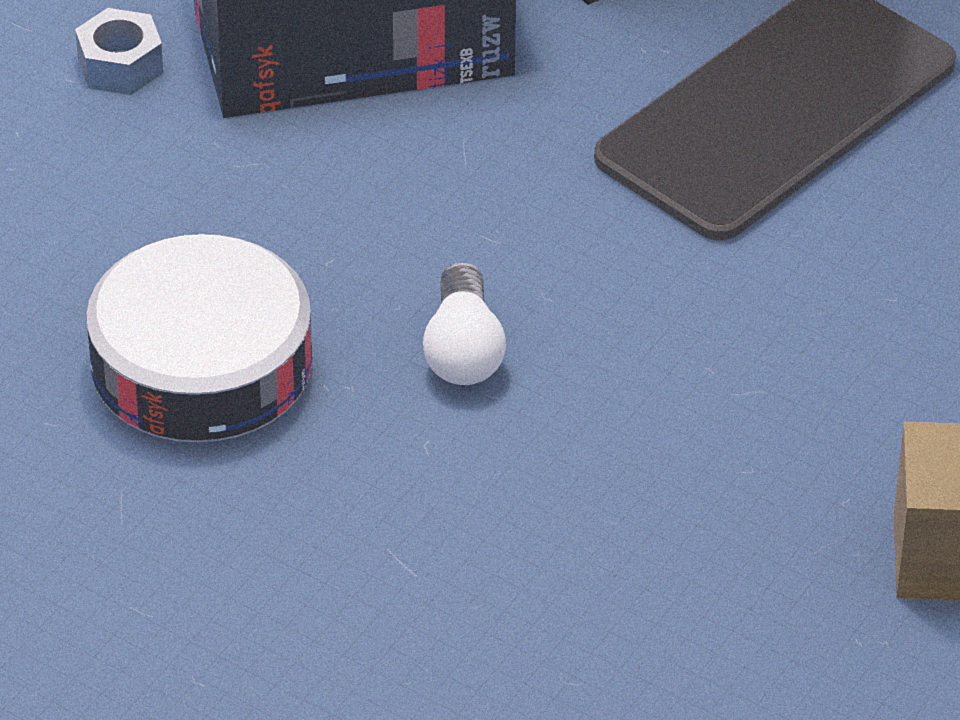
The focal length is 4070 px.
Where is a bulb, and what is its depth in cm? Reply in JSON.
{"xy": [463, 329], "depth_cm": 154.4}
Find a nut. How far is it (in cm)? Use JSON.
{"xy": [118, 37], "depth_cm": 169.5}
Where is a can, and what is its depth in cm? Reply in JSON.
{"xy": [199, 338], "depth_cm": 153.3}
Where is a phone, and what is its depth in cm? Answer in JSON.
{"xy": [773, 111], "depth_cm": 166.3}
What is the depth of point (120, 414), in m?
1.544
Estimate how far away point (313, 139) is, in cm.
166.2
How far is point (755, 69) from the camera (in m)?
1.681
